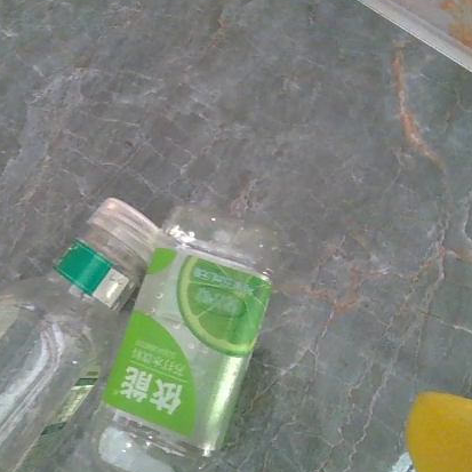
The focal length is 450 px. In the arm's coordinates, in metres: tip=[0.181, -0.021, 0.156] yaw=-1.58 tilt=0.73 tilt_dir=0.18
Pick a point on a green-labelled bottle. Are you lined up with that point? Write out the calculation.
Green-labelled bottle: at (192, 368)
Going straight down, the gripper lands at: (224, 389)
Error right in the image ≈ -0.012 m
Error up in the image ≈ 0.008 m
Image right, in the arm's axes = (cos(yaw), sin(yaw)) = (cos(-1.58), sin(-1.58)) = (-0.009, -1.000)
Image up, in the arm's axes = (-sin(yaw), cos(yaw)) = (1.000, -0.009)
Move = error right * image right + error up * image up = -0.012 * (-0.009, -1.000) + 0.008 * (1.000, -0.009) = (0.008, 0.012) m
New position = tip + move = (0.181, -0.021) + (0.008, 0.012) = (0.189, -0.009) m
Length of the move = sqrt(0.008^2 + 0.012^2) = 0.014 m
Lined up (within 0.02 m)? 0.014 < 0.02, so yes
